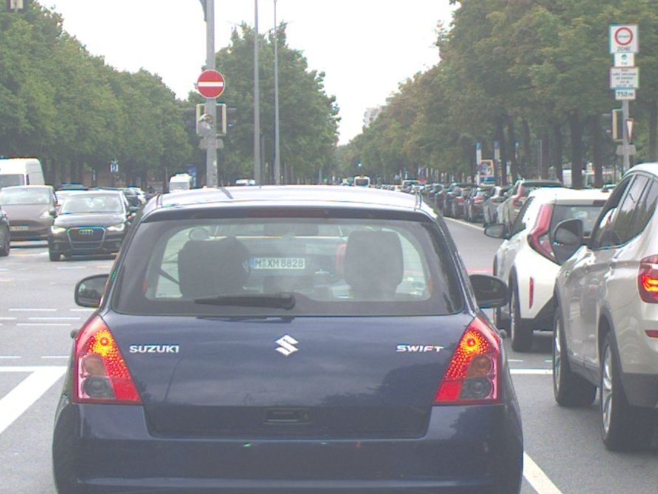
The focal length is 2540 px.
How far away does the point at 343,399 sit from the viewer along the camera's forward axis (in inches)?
336

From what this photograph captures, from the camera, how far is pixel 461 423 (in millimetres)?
8607

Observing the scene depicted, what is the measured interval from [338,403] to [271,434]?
0.81 feet

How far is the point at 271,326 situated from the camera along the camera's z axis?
8533 mm

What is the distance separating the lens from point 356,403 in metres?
8.53

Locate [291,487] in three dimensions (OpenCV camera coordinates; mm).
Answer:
(-125, 798, 8516)

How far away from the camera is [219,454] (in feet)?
28.1

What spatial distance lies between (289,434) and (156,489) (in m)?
0.48

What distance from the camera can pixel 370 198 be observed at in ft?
31.3

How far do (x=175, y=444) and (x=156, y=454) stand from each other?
85 mm

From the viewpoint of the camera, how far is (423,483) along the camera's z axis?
27.8 feet

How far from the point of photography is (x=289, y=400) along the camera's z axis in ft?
28.0

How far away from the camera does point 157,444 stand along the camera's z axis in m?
8.61

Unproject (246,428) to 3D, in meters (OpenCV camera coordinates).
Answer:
(-0.27, 0.60, 8.50)

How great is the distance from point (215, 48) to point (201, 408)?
44.9m

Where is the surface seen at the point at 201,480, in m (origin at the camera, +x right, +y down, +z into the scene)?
(-0.42, 0.77, 8.48)
